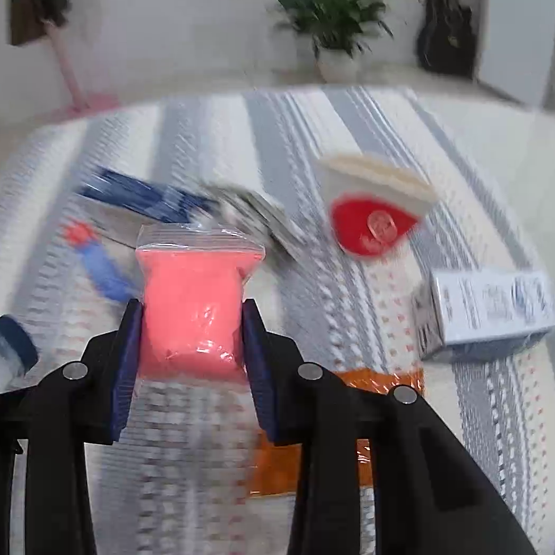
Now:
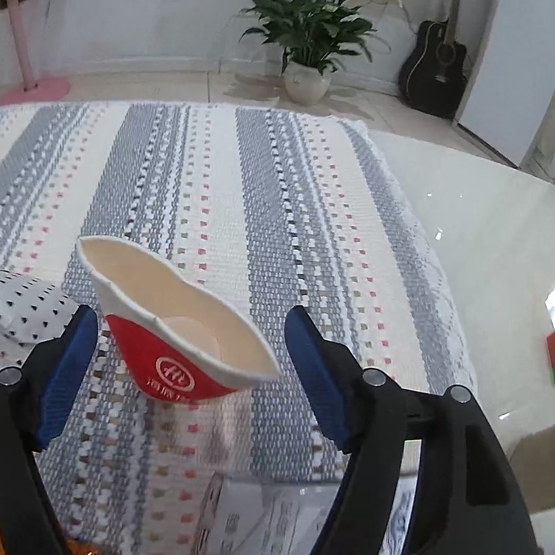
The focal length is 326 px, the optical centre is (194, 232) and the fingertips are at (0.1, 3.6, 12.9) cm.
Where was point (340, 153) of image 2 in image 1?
[404, 112]
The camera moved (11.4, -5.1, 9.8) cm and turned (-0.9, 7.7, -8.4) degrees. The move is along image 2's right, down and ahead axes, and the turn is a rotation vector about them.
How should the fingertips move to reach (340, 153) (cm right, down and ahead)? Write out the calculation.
Same point in image 1: (404, 112)
Lens distortion: too large to triangulate
Depth by eye ~ 30.3 cm
Right of the camera ~ 14.9 cm
Down from the camera ~ -8.1 cm
Offset = (right, down, depth) - fingertips = (14.9, -8.1, 30.3) - (0.1, 3.6, 12.9) = (14.8, -11.7, 17.4) cm
Between the fingers? no
